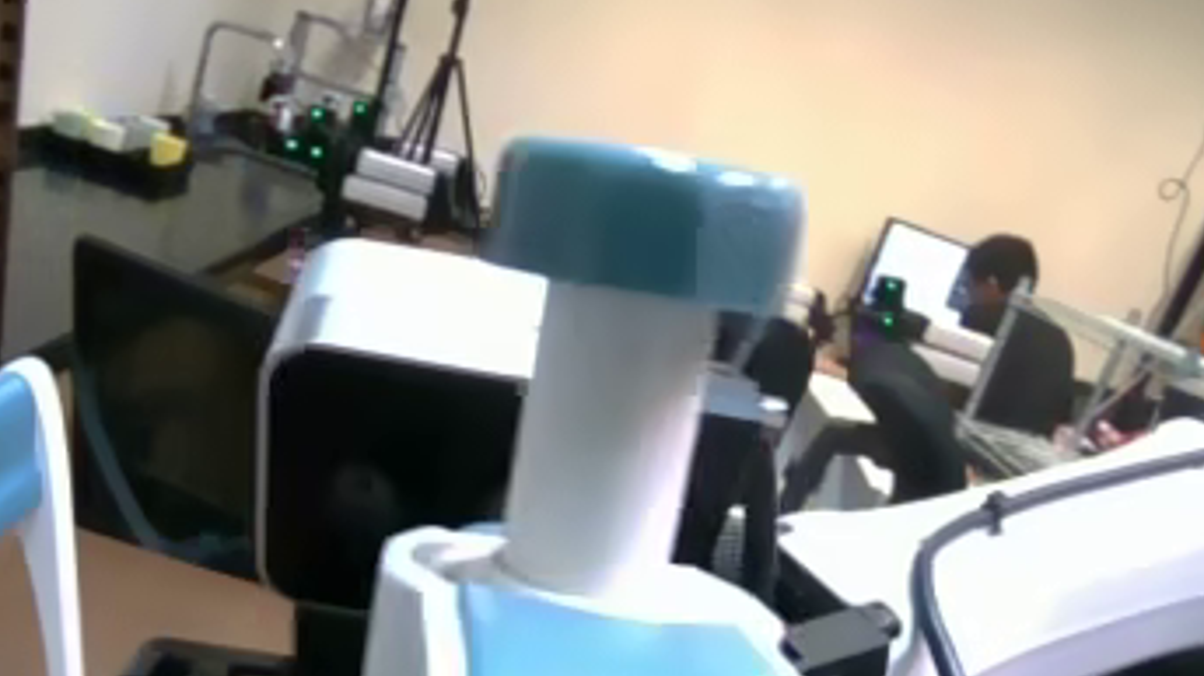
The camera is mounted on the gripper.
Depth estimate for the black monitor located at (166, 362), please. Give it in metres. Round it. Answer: 1.13 meters.
